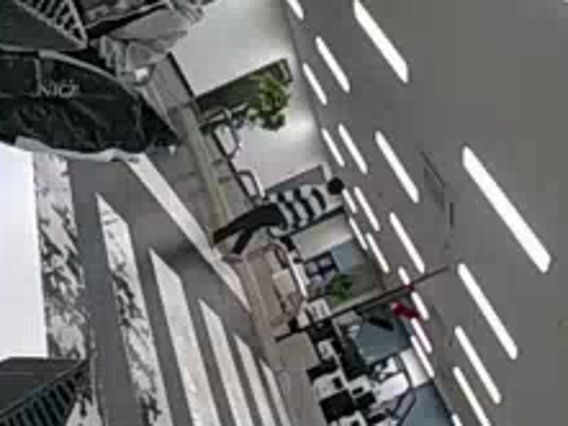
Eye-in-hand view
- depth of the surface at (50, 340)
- 218.5 centimeters.
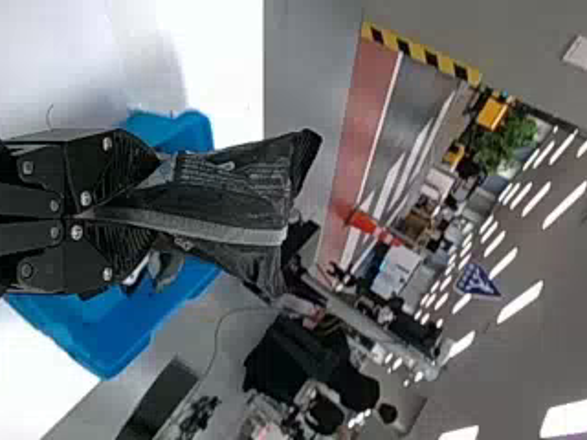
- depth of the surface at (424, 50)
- 235.3 centimeters.
